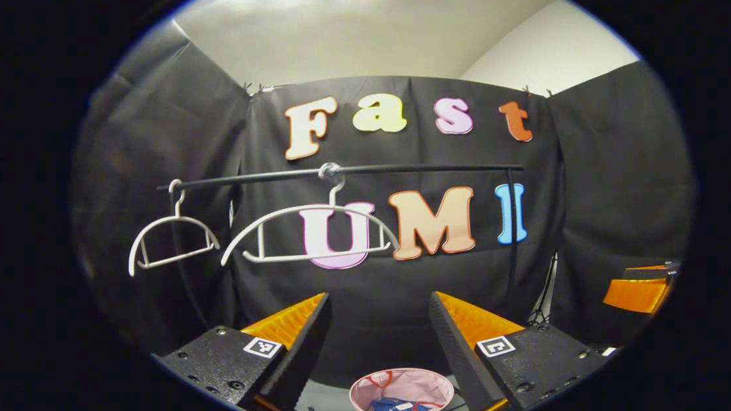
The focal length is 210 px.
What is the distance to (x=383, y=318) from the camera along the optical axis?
29.27 inches

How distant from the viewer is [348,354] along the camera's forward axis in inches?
28.31

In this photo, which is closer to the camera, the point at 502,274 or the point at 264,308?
the point at 502,274

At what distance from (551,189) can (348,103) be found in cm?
100.6

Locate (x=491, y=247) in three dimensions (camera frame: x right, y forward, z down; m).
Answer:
(0.494, 0.706, 0.193)

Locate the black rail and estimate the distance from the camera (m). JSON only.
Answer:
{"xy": [381, 169], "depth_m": 0.390}

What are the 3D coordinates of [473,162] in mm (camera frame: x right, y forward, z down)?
(450, 781, -204)

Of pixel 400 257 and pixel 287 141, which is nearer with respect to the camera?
pixel 400 257

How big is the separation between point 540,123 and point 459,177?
55.6 centimetres

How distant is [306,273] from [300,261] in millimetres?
59

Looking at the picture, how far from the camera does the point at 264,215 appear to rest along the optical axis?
852 mm

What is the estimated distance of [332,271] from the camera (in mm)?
783

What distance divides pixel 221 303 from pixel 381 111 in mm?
1210

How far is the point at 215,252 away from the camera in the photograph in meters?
0.696

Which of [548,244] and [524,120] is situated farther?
[524,120]

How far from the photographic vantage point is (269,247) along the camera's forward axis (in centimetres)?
81.8

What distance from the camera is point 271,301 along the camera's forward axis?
764mm

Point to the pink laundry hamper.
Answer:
[372,387]

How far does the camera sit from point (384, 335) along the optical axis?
737 millimetres
